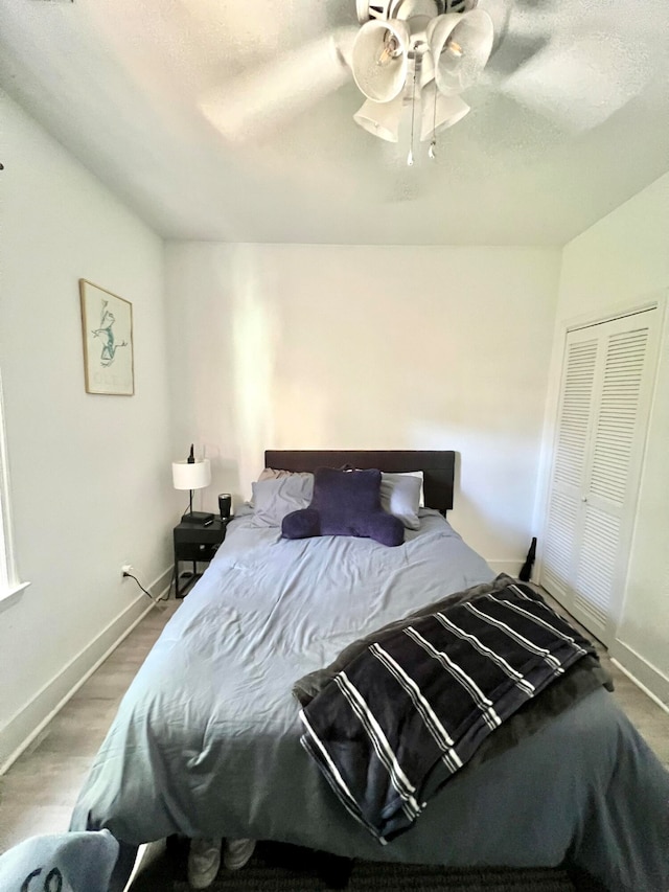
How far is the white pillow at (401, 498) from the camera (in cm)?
237.9
